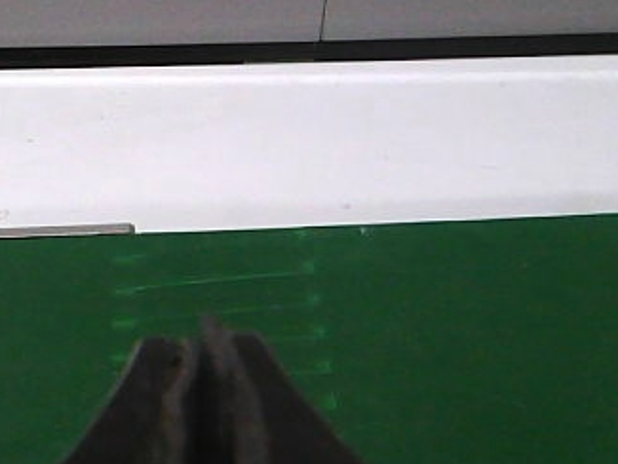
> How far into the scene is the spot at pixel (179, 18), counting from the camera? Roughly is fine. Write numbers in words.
fifty-three centimetres
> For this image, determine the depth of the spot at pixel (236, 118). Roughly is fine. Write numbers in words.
fifty-three centimetres
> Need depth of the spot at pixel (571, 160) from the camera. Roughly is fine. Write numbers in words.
fifty-two centimetres
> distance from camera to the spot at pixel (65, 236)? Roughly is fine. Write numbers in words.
thirty-seven centimetres
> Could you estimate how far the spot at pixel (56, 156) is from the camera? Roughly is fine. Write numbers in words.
fifty centimetres
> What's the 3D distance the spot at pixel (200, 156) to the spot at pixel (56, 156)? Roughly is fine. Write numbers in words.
eight centimetres
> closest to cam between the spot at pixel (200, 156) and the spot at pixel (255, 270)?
the spot at pixel (255, 270)
